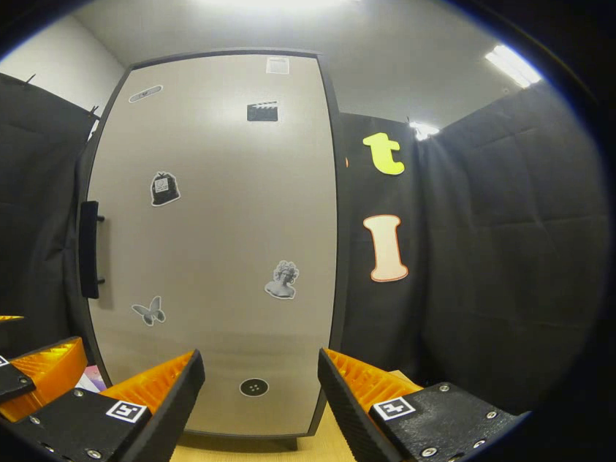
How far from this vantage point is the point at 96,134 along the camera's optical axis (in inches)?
9.41

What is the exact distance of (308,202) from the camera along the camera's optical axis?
29.6 centimetres

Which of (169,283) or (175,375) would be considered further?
(169,283)

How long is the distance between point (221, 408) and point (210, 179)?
40.6 cm

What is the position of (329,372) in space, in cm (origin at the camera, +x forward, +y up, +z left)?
(11.5, -9.3, -1.8)

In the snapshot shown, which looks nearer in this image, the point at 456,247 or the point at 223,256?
the point at 223,256

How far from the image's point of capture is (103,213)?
0.24 m

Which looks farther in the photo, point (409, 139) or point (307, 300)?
point (409, 139)

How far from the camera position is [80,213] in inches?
7.78

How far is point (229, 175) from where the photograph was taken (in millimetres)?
280

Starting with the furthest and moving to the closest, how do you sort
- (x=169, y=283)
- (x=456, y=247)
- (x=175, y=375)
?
(x=456, y=247) → (x=169, y=283) → (x=175, y=375)

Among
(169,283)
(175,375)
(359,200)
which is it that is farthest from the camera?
(359,200)

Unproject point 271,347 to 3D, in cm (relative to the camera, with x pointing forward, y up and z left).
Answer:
(27.8, -17.8, 4.3)

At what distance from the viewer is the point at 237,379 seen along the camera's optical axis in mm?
266

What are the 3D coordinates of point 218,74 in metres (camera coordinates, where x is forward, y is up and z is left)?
(0.290, 0.305, 0.128)

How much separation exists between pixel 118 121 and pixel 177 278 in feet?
1.03

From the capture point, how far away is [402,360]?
2.645 ft

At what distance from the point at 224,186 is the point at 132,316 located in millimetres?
245

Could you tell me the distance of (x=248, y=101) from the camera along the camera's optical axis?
29.3cm

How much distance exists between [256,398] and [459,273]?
74.8 centimetres

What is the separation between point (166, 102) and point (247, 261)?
313 millimetres

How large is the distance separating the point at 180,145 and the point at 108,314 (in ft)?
1.00

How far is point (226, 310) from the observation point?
0.882 feet
